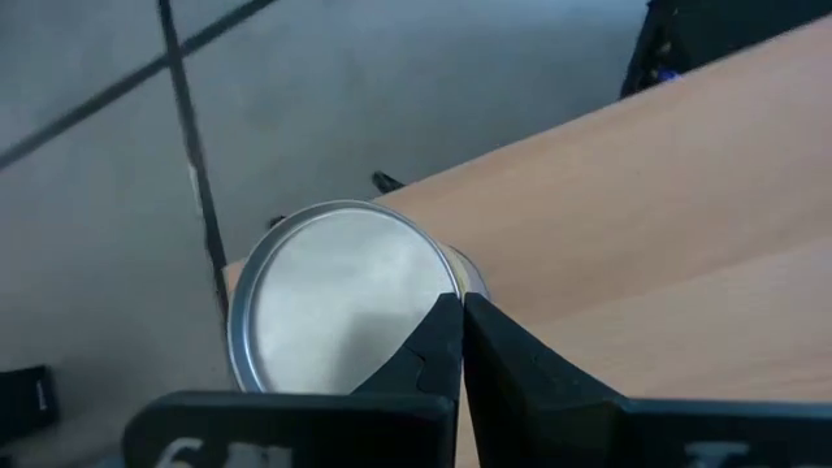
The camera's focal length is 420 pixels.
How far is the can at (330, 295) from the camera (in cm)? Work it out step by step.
Real span ~ 7.2 cm
Edge pixels: (232, 365), (422, 231)
Apparent span = sqrt((422 - 232)**2 + (365 - 231)**2) = 232 px
Distance from the camera = focal length * real span / apparent span = 420 * 7.2 / 232 = 13.0 cm
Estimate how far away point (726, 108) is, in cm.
22.5
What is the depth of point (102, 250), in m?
1.68
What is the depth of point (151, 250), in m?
1.61
